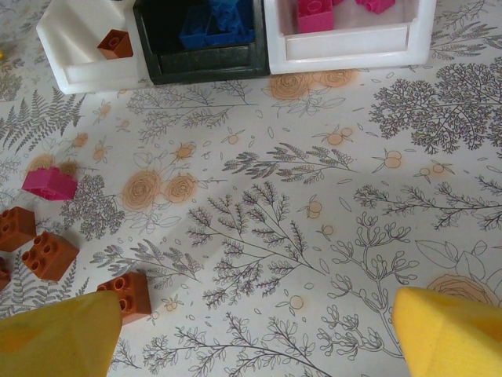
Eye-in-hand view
**To tow the brown-orange lego at pixel <129, 286> toward the nearer side edge of the picture, do you pull it right?**
No

**Does dragging the brown-orange lego at pixel <129, 286> rightward take it away from the middle of the image?**
No

